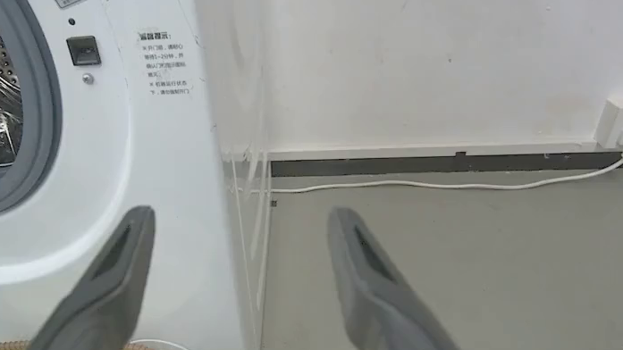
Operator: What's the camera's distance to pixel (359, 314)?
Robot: roughly 9.0cm
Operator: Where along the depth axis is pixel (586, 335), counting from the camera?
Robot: roughly 68.3cm
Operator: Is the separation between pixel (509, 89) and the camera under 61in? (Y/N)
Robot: Y
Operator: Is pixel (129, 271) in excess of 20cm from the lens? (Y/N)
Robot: N
